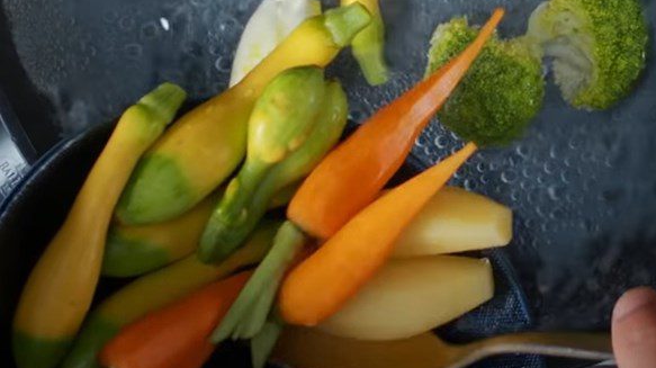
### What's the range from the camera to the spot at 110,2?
0.524 m

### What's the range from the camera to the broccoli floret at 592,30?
0.520 m

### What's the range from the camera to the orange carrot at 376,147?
0.451 m

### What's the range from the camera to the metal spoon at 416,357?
0.451 m

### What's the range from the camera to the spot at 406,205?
0.445 m

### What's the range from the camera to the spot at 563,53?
0.525 m

